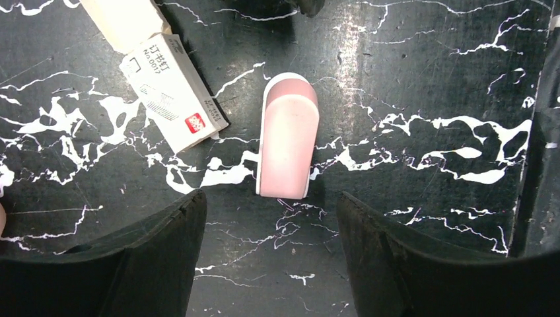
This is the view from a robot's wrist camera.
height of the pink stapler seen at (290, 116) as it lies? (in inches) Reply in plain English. I'd say 2.2 inches.
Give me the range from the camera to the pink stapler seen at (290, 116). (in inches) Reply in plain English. Close to 4.4 inches.
